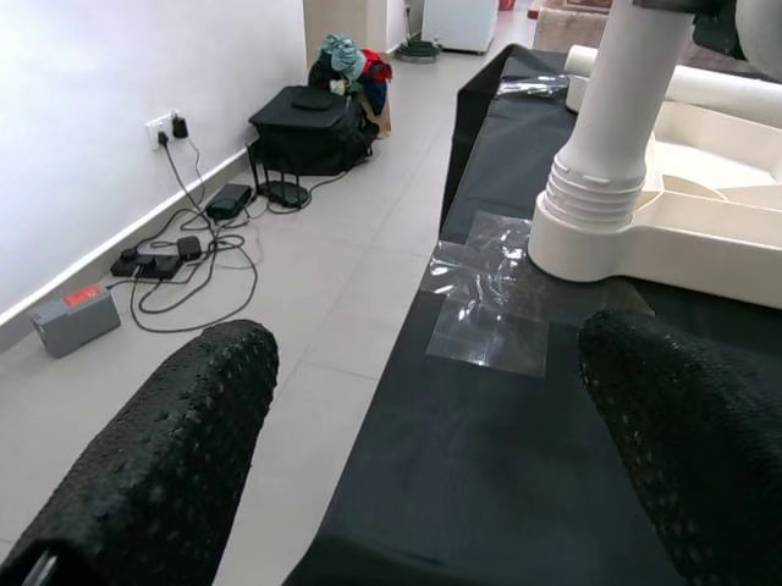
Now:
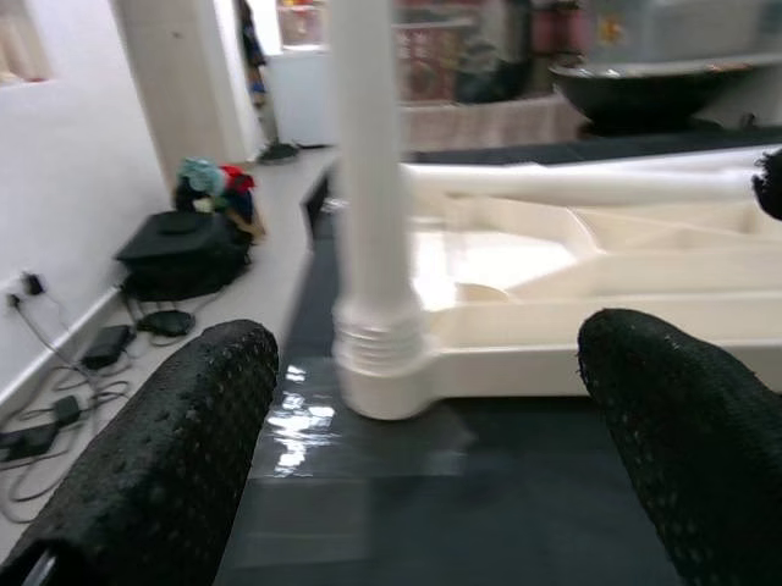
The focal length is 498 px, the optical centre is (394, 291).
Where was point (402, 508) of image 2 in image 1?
hidden
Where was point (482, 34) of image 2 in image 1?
out of view
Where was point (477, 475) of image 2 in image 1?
hidden
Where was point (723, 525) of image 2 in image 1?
on the gripper
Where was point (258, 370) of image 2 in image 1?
on the gripper
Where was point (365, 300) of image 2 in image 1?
[595, 148]
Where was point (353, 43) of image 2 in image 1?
out of view
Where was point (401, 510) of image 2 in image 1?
hidden
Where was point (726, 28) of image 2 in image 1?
out of view
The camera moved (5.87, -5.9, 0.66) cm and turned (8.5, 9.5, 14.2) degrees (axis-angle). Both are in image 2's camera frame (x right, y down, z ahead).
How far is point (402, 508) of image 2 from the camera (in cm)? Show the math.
Same point in image 1: hidden, so can't triangulate
Estimated depth ~ 24.1 cm
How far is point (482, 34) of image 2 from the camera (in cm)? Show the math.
Same point in image 1: out of view, so can't triangulate
Estimated depth ~ 118.0 cm
